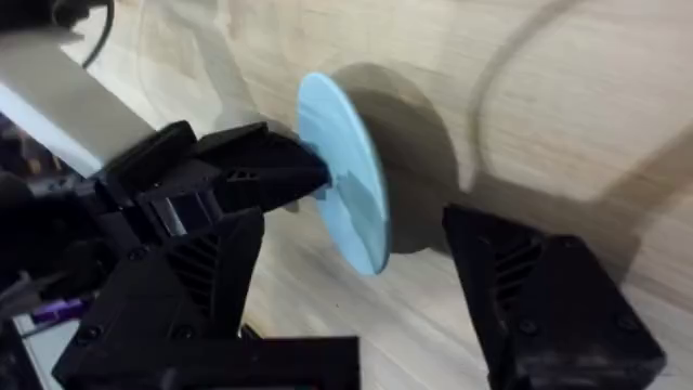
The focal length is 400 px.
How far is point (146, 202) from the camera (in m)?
0.220
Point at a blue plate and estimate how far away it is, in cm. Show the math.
Position in the image: (347, 185)
Edge pixels: (320, 73), (372, 274)
Span in the image = sqrt((372 - 320)^2 + (274 - 73)^2) = 208 px
Actual span: about 10.7 cm
Distance from the camera = focal length * actual span / span in the image = 400 * 10.7 / 208 = 20.6 cm
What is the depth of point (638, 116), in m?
0.137
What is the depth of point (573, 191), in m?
0.160
